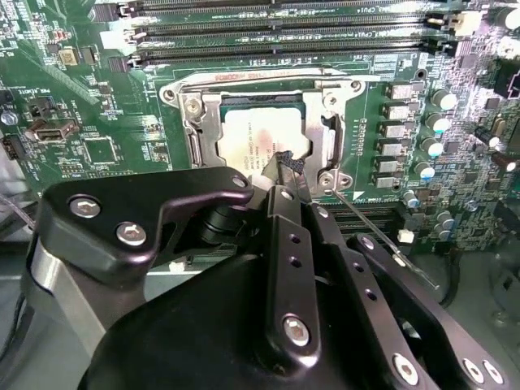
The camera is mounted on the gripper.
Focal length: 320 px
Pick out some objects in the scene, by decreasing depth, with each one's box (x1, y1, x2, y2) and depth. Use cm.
silver cylindrical capacitor: [434, 224, 451, 241]; 21.2 cm
silver cylindrical capacitor: [436, 210, 454, 230]; 20.0 cm
silver cylindrical capacitor: [402, 190, 420, 208]; 19.0 cm
black square chip: [464, 172, 479, 184]; 18.9 cm
black square chip: [445, 141, 460, 154]; 17.8 cm
silver cylindrical capacitor: [414, 161, 435, 180]; 17.8 cm
silver cylindrical capacitor: [491, 152, 517, 172]; 17.2 cm
silver cylindrical capacitor: [420, 137, 443, 158]; 17.0 cm
silver cylindrical capacitor: [474, 127, 500, 148]; 16.9 cm
black square chip: [485, 98, 500, 110]; 16.5 cm
silver cylindrical capacitor: [425, 113, 452, 133]; 16.2 cm
green motherboard: [0, 0, 520, 253]; 16.0 cm
metal CPU socket bracket: [159, 68, 379, 197]; 15.8 cm
silver cylindrical capacitor: [431, 89, 458, 110]; 15.6 cm
black memory slot: [109, 38, 422, 72]; 14.8 cm

